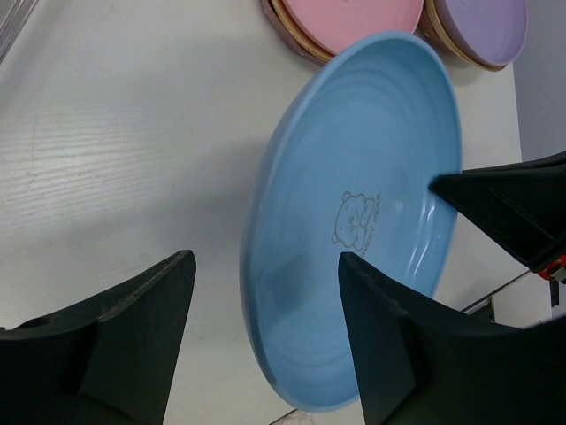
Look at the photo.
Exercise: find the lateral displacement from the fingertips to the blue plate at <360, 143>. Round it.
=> The lateral offset of the blue plate at <360, 143> from the gripper fingertips is 5 centimeters to the right.
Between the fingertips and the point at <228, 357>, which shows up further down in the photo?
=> The point at <228, 357> is further down in the photo.
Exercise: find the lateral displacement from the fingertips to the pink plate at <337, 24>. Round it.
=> The lateral offset of the pink plate at <337, 24> from the gripper fingertips is 6 centimeters to the right.
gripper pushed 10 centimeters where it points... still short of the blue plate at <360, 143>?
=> No.
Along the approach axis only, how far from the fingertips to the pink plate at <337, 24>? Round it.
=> Moving straight along its axis, the tool tip reaches the level of the pink plate at <337, 24> after 30 centimeters.
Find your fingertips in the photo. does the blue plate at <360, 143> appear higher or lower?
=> In the photo, the blue plate at <360, 143> appears higher than the fingertips.
